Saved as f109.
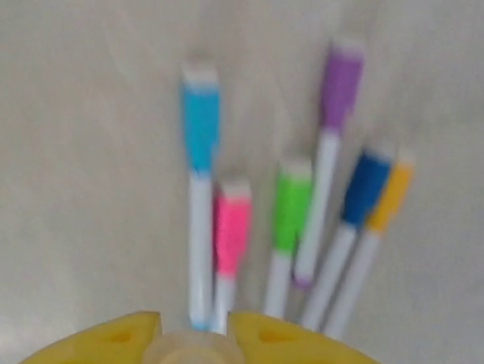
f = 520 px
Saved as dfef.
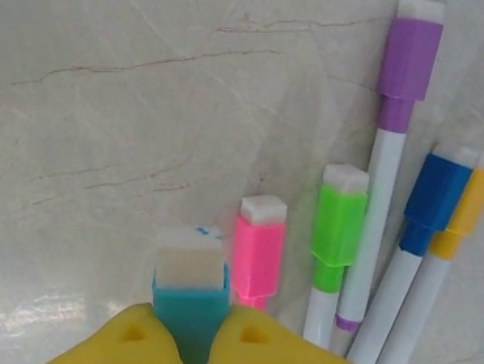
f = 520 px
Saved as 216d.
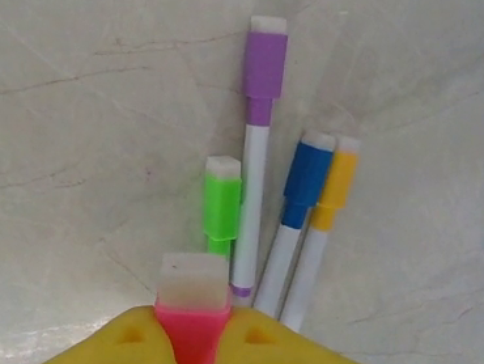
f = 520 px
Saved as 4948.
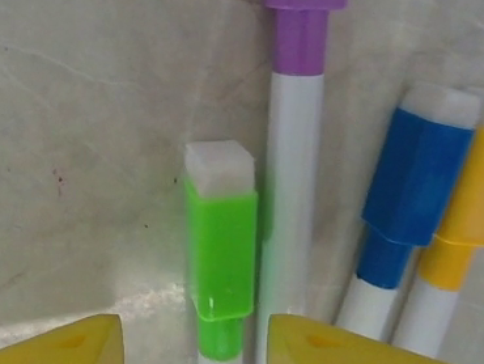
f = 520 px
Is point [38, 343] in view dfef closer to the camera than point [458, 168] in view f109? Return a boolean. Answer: true
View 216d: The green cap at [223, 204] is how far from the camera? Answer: approximately 195 mm
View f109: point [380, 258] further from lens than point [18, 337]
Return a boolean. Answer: true
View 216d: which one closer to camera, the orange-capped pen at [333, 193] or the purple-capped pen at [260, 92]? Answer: the purple-capped pen
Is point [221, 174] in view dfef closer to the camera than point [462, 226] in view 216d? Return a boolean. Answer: true
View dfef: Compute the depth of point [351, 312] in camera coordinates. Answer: approximately 185 mm
